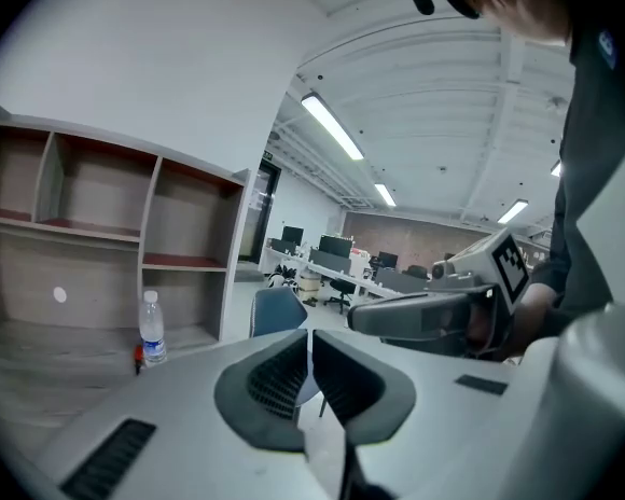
Question: So is the surface at 452,291 further from the camera than 8 cm, would you say?
Answer: Yes.

Question: Determine whether the surface at 274,310 is positioned farther from the camera than the surface at 246,280.
Answer: No.

Question: Can you tell how far the surface at 444,155 is from the camera? Answer in centimeters. Leave out the unit.
Answer: 185.2

Question: Along the viewing direction, how far away is the surface at 302,217? Answer in centimeters. Leave out the unit.
Answer: 424.2

Question: Along the viewing direction, how far away is the surface at 193,152? Answer in centimeters. Leave out the unit.
Answer: 40.9

Question: what depth is the surface at 179,252 at
Answer in centimeters. Leave out the unit.
Answer: 45.0

Question: Taking depth into account, what's the distance between the surface at 179,252 and the surface at 193,152? Answer in centimeters. Leave out the unit.
Answer: 33.3

